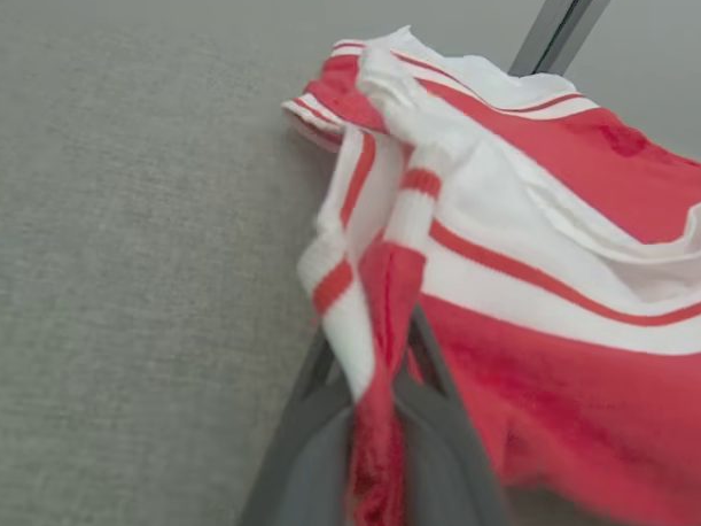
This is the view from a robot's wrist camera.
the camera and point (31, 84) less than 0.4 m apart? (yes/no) yes
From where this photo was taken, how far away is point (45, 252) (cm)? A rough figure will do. around 15 cm
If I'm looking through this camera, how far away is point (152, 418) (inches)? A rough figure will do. around 5 in
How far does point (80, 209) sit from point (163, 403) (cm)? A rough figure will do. around 7 cm
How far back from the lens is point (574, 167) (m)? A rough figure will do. around 0.28 m
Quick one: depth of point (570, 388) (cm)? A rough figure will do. around 14 cm
